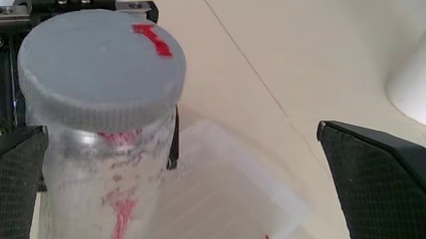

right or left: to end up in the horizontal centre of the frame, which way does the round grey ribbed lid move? right
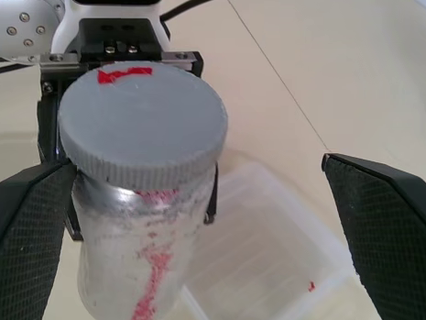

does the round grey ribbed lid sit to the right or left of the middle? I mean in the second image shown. left
